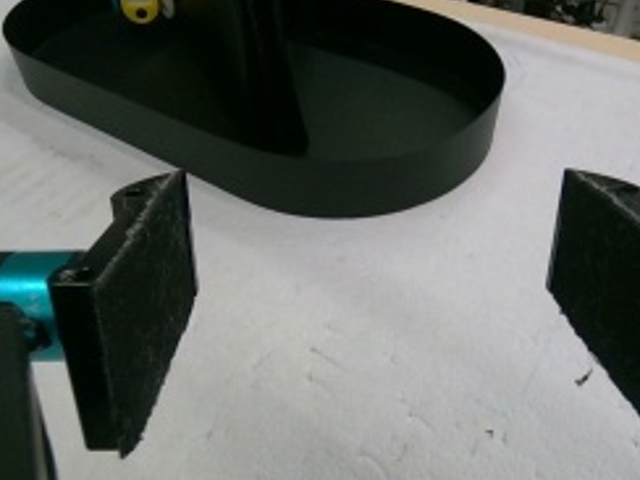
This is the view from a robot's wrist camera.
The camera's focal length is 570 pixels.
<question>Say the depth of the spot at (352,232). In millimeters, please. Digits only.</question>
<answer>232</answer>
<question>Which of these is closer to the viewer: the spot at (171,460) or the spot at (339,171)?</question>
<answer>spot at (171,460)</answer>
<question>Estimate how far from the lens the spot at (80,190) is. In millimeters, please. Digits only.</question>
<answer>259</answer>
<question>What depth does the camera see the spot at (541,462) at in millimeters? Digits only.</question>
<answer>160</answer>
